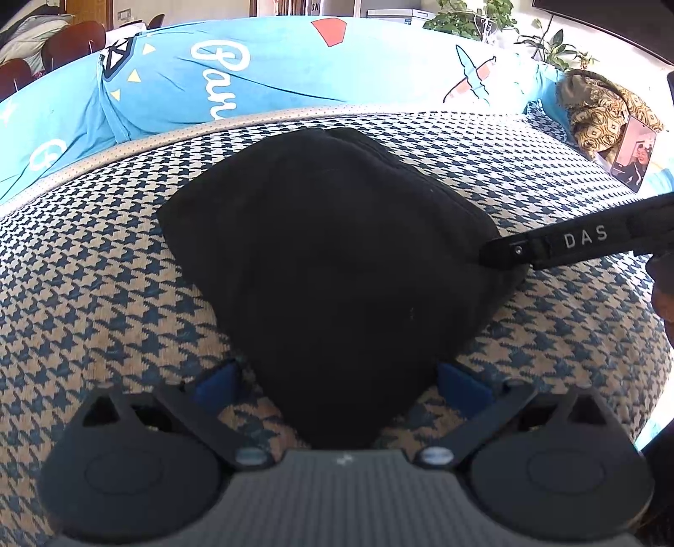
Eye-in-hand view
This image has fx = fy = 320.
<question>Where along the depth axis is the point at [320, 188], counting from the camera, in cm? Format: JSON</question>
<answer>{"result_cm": 19.9}</answer>
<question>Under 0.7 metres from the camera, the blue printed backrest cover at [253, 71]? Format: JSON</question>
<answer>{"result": true}</answer>
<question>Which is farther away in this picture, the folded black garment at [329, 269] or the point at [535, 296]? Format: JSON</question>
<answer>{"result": "point at [535, 296]"}</answer>
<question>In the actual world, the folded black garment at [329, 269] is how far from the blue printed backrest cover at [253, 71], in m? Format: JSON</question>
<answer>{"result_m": 0.375}</answer>
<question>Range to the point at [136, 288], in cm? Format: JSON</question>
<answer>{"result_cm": 18.1}</answer>
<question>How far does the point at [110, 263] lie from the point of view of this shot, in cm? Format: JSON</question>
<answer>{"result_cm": 19.3}</answer>
